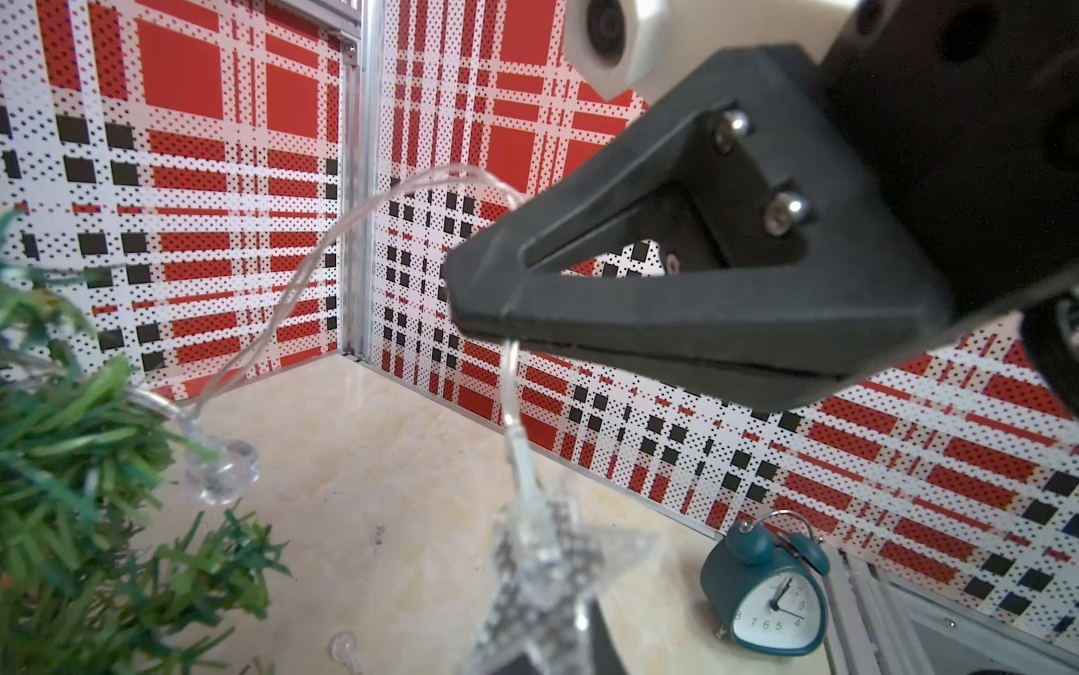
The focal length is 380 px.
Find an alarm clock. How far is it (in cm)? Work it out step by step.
Position in the image: (762, 589)
Edges: (717, 614), (828, 562)
Size in pixels = sqrt((828 - 717)**2 + (614 - 562)**2) = 123 px
Real size ~ 10.0 cm
Distance = focal length * real size / size in pixels = 380 * 10.0 / 123 = 30.9 cm
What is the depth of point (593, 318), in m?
0.065
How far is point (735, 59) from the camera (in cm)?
7.9
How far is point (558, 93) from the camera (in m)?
0.465
